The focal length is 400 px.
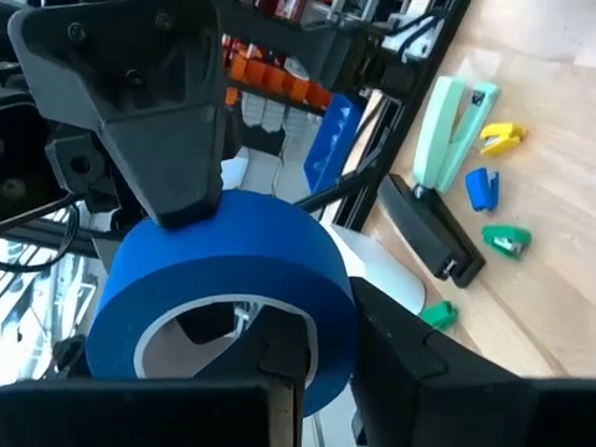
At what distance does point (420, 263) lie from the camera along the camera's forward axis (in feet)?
1.532

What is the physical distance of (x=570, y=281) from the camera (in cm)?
29.0

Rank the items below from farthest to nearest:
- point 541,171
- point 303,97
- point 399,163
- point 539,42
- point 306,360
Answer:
1. point 303,97
2. point 399,163
3. point 539,42
4. point 541,171
5. point 306,360

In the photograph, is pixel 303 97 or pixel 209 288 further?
pixel 303 97

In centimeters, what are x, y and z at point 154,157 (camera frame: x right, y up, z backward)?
(-3.4, 1.6, -9.4)

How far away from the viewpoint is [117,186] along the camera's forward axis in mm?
164

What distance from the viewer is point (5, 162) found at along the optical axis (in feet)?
0.490

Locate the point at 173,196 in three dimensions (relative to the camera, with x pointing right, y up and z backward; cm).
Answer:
(-2.7, 0.6, -8.5)

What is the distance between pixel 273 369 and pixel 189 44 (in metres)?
0.105

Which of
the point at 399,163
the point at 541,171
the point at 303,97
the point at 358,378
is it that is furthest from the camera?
the point at 303,97

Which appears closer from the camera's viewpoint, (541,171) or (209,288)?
(209,288)

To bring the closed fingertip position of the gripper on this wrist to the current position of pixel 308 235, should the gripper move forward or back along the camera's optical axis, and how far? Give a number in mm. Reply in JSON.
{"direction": "back", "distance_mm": 22}

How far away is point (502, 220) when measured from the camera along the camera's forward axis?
36.5 cm

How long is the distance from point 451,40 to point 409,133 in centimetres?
12.4

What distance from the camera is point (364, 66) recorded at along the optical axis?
1.716 ft

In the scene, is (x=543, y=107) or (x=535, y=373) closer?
(x=535, y=373)

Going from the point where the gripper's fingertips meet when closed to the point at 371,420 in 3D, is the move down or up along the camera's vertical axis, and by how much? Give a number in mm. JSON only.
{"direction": "down", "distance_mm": 19}

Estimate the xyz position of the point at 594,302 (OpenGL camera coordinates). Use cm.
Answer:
(19.6, -5.2, -27.1)

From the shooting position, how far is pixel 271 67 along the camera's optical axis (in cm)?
242.8

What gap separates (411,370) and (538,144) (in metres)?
0.354

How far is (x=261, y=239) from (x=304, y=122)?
281.8 cm

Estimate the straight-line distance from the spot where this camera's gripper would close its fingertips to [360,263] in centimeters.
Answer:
32.6

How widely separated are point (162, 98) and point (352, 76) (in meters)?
0.449

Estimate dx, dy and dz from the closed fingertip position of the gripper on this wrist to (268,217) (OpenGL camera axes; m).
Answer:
(-0.013, 0.021, 0.023)

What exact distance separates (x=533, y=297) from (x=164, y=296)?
1.050ft

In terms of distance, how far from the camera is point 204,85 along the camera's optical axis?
0.369ft

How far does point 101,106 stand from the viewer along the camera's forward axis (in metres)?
0.106
